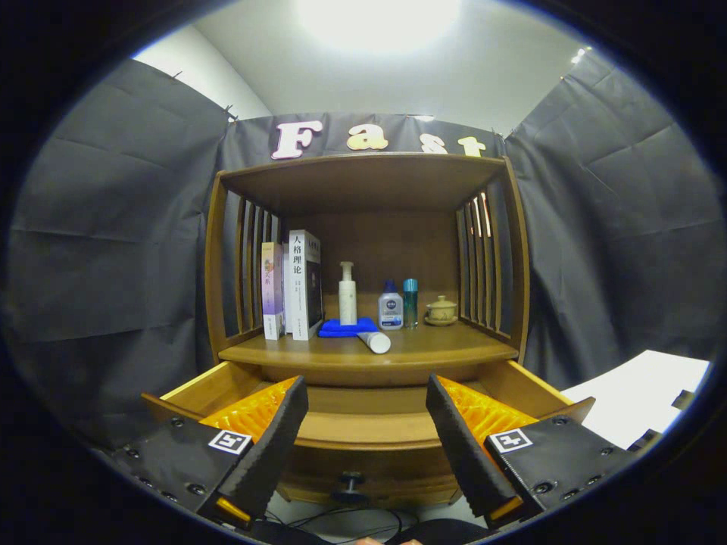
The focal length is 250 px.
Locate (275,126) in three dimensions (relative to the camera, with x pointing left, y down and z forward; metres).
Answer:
(0.611, -1.154, 1.342)

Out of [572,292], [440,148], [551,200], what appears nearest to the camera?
[572,292]

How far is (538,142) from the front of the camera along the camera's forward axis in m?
0.995

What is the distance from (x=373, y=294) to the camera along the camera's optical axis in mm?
691

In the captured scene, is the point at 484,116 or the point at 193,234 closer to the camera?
the point at 193,234

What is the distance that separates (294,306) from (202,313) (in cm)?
63.1

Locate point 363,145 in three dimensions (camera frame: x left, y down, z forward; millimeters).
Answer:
(9, -937, 1402)

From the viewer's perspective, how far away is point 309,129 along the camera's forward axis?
138.4 cm

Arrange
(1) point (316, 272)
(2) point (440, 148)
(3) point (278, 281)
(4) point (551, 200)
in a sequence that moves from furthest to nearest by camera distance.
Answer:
1. (2) point (440, 148)
2. (4) point (551, 200)
3. (1) point (316, 272)
4. (3) point (278, 281)

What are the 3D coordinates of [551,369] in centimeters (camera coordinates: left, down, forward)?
(-80.9, 46.7, 75.7)

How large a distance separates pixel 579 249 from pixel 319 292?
1.064 m

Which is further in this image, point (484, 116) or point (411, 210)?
point (484, 116)

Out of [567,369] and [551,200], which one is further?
[551,200]

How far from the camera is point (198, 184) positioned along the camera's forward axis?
93.0 cm

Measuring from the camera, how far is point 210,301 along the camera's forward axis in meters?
0.371

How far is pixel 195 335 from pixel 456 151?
6.253ft

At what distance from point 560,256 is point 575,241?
0.374 ft

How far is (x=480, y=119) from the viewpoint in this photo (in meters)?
1.693

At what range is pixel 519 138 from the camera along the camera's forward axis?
1.184 meters

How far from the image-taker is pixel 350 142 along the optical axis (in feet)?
4.603

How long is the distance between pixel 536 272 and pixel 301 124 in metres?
1.723

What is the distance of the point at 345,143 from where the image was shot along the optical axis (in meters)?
1.403

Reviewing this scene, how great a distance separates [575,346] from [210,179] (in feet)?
6.163
